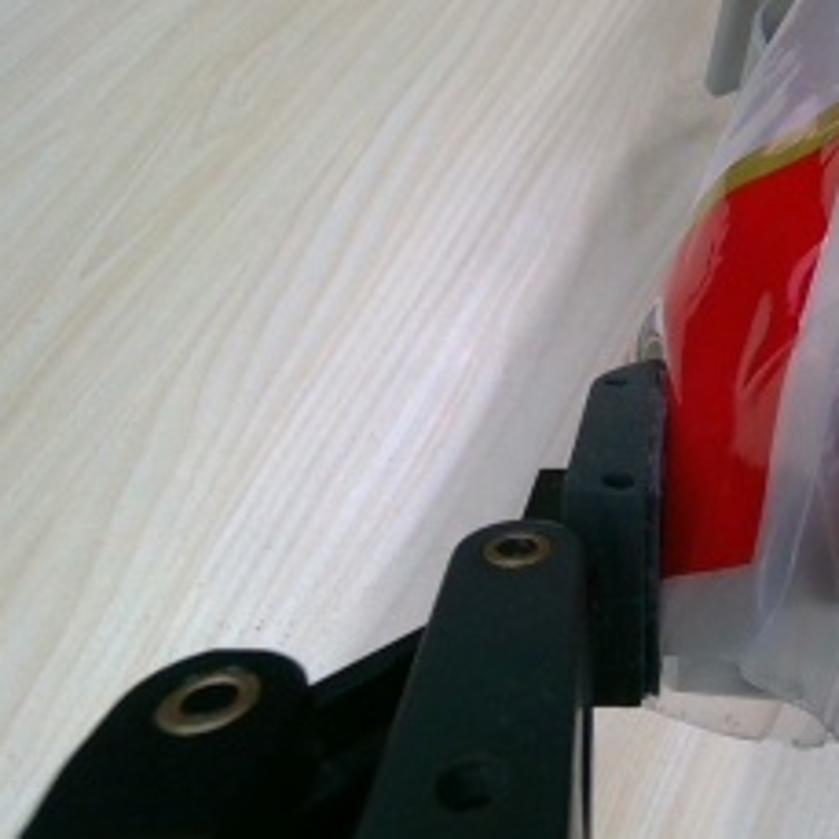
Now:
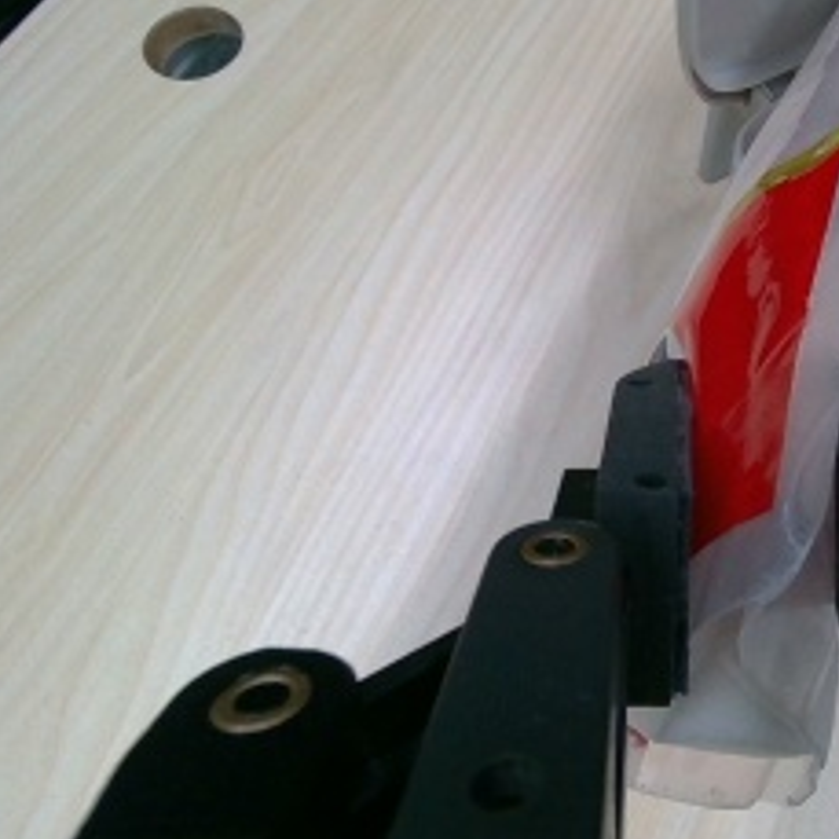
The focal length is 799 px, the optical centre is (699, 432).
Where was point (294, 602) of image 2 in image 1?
[258, 516]
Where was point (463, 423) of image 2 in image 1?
[448, 335]
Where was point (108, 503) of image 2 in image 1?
[54, 406]
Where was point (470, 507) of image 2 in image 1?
[454, 422]
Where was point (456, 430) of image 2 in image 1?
[440, 342]
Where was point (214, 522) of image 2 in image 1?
[172, 429]
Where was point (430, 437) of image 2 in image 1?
[412, 349]
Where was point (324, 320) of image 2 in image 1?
[301, 225]
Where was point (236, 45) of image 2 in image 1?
out of view
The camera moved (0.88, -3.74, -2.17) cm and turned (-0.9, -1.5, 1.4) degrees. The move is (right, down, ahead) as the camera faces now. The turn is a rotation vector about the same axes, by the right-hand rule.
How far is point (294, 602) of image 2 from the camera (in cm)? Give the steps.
Same point in image 1: (258, 516)
Lens distortion: small
Without the rotation = (258, 516) rotated by (0.9, 1.5, -1.4) degrees = (288, 513)
Shift in y = 513 - 602 = -89 px
Pixels from centre = 513 - 432 = 81 px
Depth = (focal length · move down - pixels from centre · move ahead) / shift = (799 · (-3.74) - 81 · (-2.17)) / (-89) = (-2988.26 - (-175.77)) / (-89) = -2812.49 / (-89) = 31.6 cm
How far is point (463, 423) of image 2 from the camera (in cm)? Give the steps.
Same point in image 1: (448, 335)
Lens distortion: small
Without the rotation = (448, 335) rotated by (0.9, 1.5, -1.4) degrees = (468, 329)
Shift in y = 329 - 423 = -94 px
Pixels from centre = 329 - 432 = -103 px
Depth = (focal length · move down - pixels from centre · move ahead) / shift = (799 · (-3.74) - (-103) · (-2.17)) / (-94) = (-2988.26 - 223.51) / (-94) = -3211.77 / (-94) = 34.2 cm
